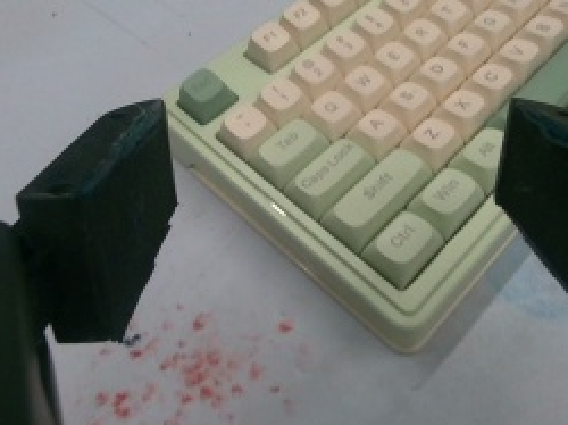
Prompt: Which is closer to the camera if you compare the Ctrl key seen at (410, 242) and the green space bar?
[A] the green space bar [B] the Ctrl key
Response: [B] the Ctrl key

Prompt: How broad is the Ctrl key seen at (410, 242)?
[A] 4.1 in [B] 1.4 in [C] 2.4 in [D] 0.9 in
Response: [D] 0.9 in

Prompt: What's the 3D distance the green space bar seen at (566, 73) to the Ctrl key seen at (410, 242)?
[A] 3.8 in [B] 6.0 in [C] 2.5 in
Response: [A] 3.8 in

